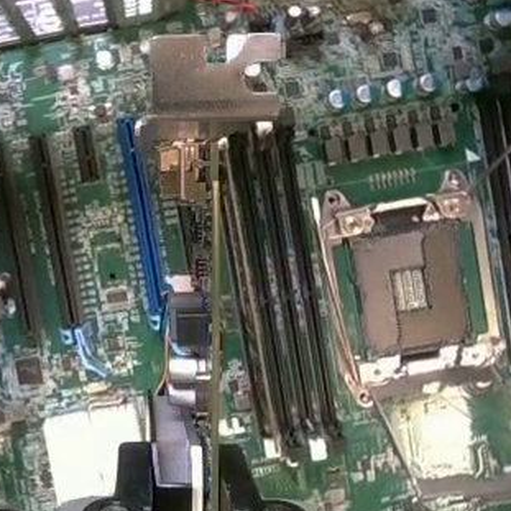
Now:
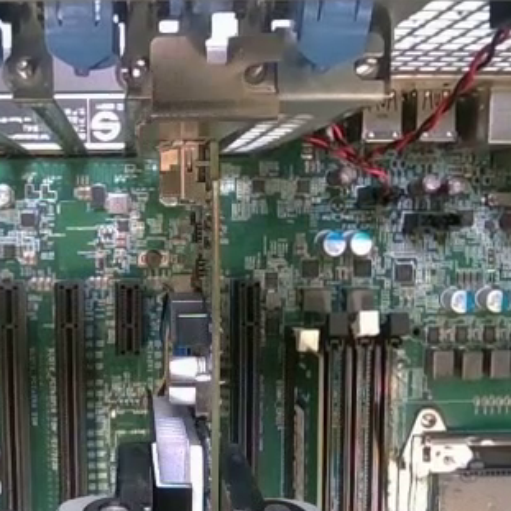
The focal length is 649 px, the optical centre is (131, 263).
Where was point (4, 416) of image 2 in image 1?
[8, 247]
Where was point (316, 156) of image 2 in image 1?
[208, 12]
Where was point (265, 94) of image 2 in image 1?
out of view
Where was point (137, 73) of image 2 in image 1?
out of view
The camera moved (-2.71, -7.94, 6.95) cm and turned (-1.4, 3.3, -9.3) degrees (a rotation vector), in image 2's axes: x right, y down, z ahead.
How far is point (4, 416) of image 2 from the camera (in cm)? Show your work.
Same point in image 1: (8, 247)
Lens distortion: small
Corrected for the turn = (8, 247) rotated by (1.4, -3.3, 9.3) degrees = (-26, 208)
Shift in y = 208 - 416 = -208 px
Pixels from centre = 208 - 263 = -55 px
Depth = (focal length * move down - pixels from centre * move ahead) / shift = (649 * (-7.94) - (-55) * 6.95) / (-208) = (-5153.06 - (-382.25)) / (-208) = -4770.81 / (-208) = 22.9 cm
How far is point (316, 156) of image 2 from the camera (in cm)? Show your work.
Same point in image 1: (208, 12)
Lens distortion: small
Corrected for the turn = (208, 12) rotated by (1.4, -3.3, 9.3) degrees = (212, 8)
Shift in y = 8 - 156 = -148 px
Pixels from centre = 8 - 263 = -255 px
Depth = (focal length * move down - pixels from centre * move ahead) / shift = (649 * (-7.94) - (-255) * 6.95) / (-148) = (-5153.06 - (-1772.25)) / (-148) = -3380.81 / (-148) = 22.8 cm
